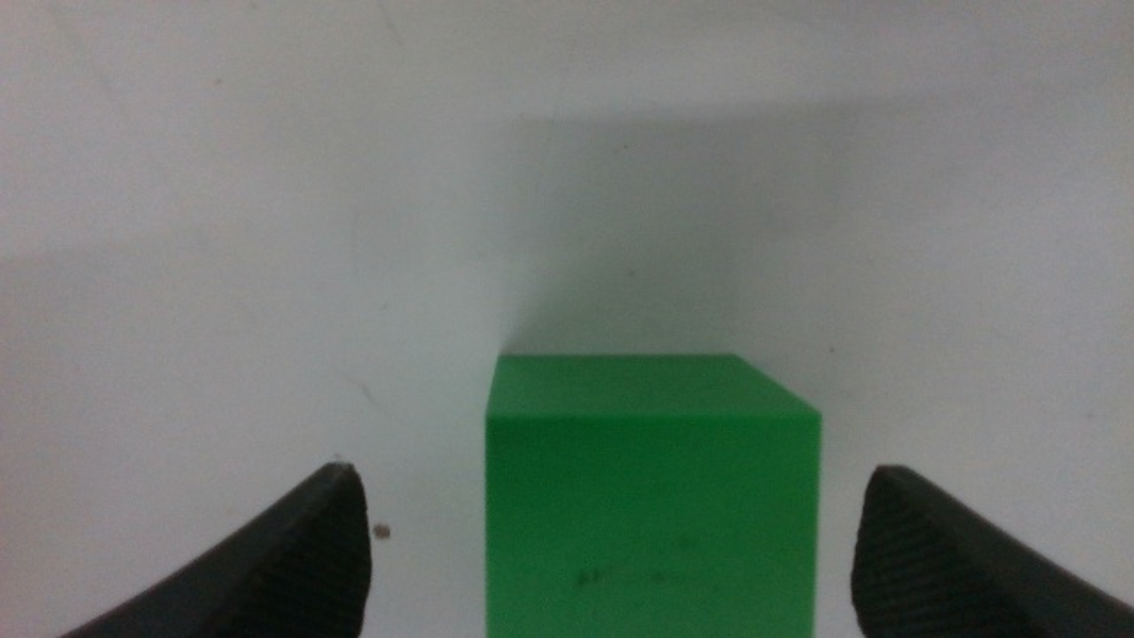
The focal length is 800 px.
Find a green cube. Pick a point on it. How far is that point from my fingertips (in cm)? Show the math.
Where the fingertips would meet: pixel (612, 531), depth ≈ 11.9 cm
Green cube: pixel (656, 449), depth ≈ 12.0 cm
Ahead = object depth − fingertip depth = 12.0 − 11.9 = 0.1 cm
Right of the fingertips ≈ 0.7 cm
Down from the fingertips ≈ -1.2 cm
Distance = √(ahead² + right² + down²) = √(0.1² + 0.7² + (-1.2)²) = 1.4 cm
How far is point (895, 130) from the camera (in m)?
0.16
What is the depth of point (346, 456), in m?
0.17
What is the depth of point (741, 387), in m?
0.14
